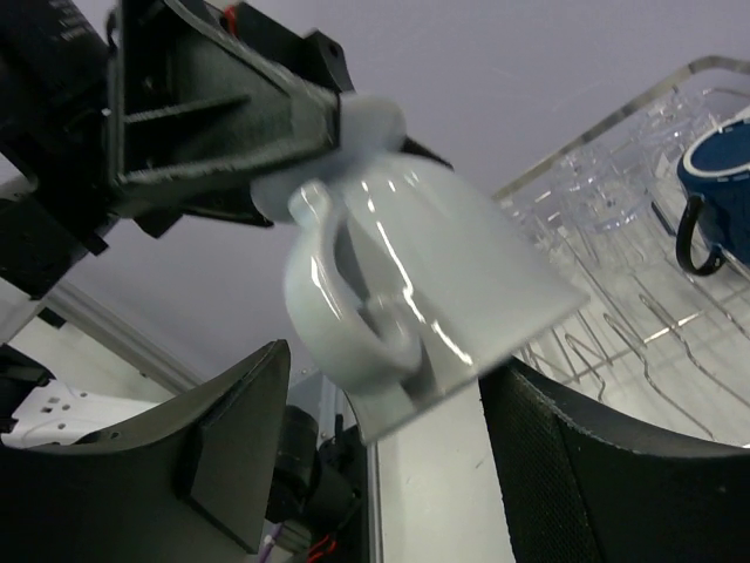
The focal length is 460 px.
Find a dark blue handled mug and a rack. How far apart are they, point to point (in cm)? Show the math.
Dark blue handled mug: at (715, 167), depth ≈ 33.5 cm
Rack: at (658, 348), depth ≈ 39.2 cm
Offset in the image plane ≈ 14.1 cm
Depth offset = 39.2 - 33.5 = 5.7 cm
Distance = √(offset in the image plane² + depth offset²) = √(14.1² + 5.7²) = 15.2 cm
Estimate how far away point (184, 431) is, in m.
0.079
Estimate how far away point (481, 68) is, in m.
0.524
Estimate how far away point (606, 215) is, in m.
0.387
